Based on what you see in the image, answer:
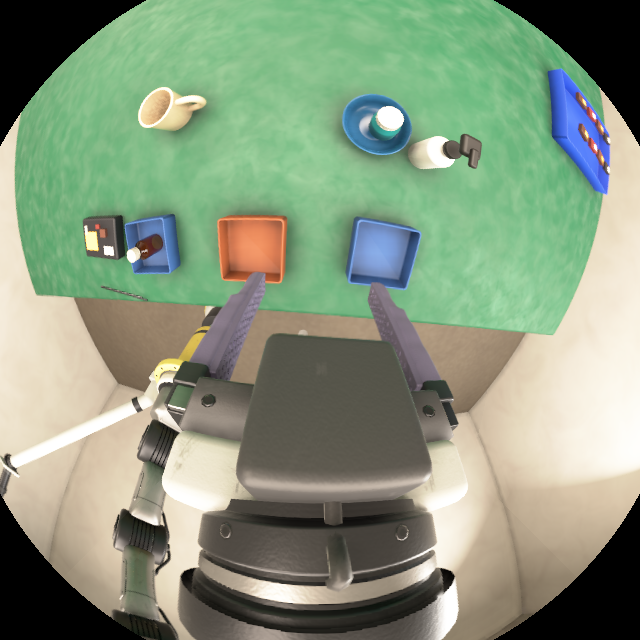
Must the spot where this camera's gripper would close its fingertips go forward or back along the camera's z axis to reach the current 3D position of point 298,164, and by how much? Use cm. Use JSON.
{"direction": "forward", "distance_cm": 9.5}

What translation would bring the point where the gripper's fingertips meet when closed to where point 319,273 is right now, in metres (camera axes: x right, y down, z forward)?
(0.001, -0.052, 0.195)

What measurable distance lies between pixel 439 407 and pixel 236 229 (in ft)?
1.145

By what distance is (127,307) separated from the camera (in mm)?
1274

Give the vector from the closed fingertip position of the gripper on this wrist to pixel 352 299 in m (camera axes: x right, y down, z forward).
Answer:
(0.060, -0.011, 0.224)

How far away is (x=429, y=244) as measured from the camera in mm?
329

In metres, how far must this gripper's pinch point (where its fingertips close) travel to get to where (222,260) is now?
0.218

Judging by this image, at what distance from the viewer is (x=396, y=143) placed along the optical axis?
8.90 inches

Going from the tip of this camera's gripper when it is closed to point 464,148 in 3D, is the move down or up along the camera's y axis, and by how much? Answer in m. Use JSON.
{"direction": "up", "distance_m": 0.144}

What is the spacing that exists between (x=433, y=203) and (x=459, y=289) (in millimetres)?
182

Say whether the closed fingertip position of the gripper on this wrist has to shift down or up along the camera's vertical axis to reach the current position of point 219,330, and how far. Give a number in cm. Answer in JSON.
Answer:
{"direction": "down", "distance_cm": 3.1}

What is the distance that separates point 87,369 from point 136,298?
2423 millimetres

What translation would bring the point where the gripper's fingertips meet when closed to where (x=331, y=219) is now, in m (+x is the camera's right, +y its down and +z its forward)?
(0.019, -0.128, 0.144)

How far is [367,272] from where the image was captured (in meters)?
0.357

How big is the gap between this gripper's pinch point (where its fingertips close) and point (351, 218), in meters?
0.199

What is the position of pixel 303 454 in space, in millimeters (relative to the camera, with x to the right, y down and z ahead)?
(-2, 20, 28)

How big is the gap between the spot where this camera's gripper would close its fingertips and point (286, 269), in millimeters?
206

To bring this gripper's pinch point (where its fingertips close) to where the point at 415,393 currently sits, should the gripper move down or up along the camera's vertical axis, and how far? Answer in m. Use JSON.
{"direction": "down", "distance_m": 0.050}

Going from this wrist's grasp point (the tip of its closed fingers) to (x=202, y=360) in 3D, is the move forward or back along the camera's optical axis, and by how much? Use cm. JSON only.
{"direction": "back", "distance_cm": 8.7}

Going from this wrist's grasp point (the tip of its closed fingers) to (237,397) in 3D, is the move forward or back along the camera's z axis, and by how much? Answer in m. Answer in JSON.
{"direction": "back", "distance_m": 0.109}
